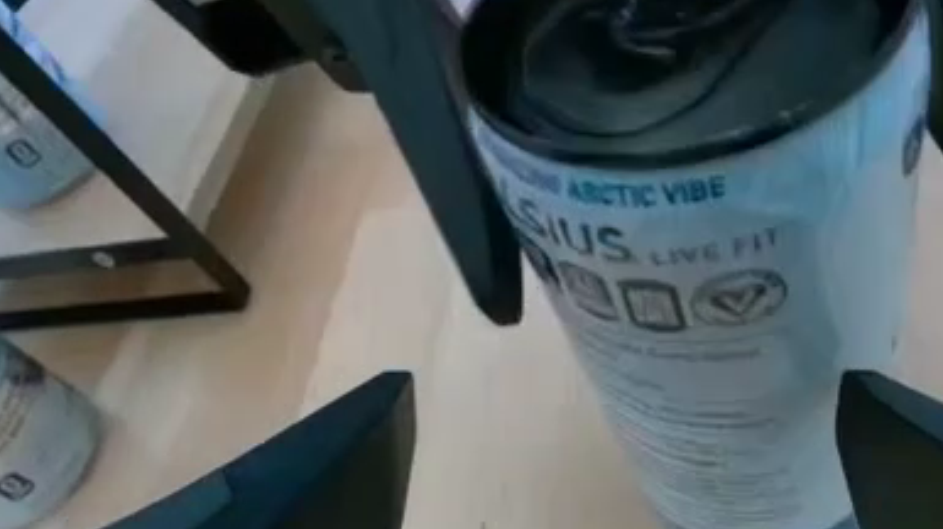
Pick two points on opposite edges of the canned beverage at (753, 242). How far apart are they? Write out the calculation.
Physical span ≈ 5.1 cm
Opposite edges: (522, 242), (909, 242)
Span in pixels = 909 - 522 = 387 px
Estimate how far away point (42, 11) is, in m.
0.434
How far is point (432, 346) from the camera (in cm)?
27.0
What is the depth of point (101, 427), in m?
0.286
